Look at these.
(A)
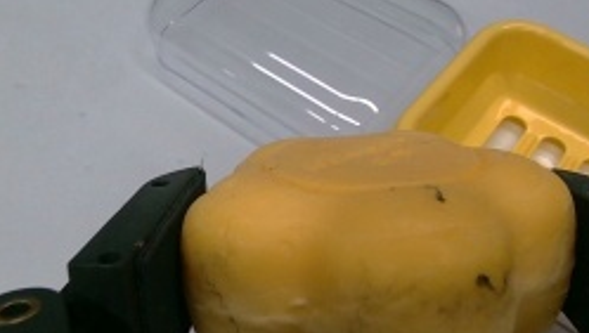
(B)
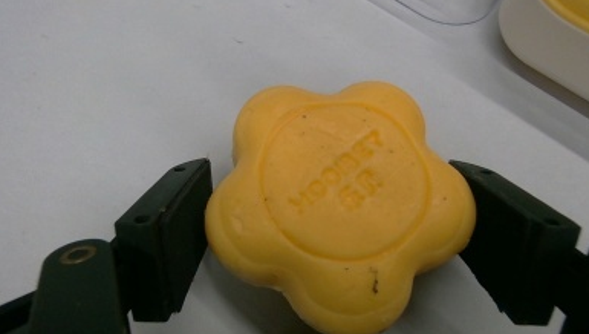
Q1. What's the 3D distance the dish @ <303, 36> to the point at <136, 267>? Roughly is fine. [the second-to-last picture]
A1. Around 20 centimeters, point to point.

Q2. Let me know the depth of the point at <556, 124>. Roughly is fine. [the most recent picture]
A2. Approximately 12 centimeters.

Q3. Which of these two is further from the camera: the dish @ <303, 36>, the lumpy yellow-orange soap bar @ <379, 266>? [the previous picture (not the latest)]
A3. the dish

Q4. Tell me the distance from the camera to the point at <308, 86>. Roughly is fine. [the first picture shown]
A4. 23 centimeters, roughly.

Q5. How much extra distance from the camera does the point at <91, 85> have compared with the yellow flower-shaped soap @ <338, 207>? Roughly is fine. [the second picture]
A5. It's 5 centimeters deeper.

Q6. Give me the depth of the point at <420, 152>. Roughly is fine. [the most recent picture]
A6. About 8 centimeters.

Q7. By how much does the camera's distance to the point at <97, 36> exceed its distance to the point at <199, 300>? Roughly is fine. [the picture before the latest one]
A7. The point at <97, 36> is farther by 18 centimeters.

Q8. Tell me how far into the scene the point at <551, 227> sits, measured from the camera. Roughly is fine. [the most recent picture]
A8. Looks like 6 centimeters.

